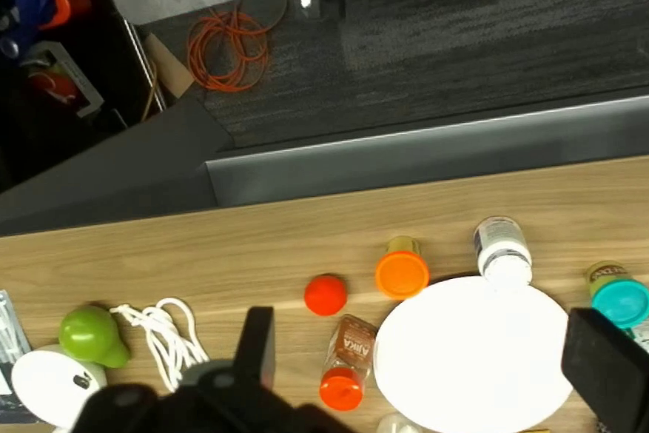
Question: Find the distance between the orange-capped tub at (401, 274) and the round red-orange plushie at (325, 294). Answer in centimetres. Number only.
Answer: 8.5

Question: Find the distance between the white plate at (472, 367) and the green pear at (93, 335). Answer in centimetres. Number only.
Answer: 44.4

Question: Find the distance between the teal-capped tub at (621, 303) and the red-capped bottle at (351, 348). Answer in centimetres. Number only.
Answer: 25.9

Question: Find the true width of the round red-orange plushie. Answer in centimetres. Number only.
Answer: 4.6

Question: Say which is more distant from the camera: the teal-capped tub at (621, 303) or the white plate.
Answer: white plate

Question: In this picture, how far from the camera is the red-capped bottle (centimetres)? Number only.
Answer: 56.3

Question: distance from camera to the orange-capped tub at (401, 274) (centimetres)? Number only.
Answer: 52.7

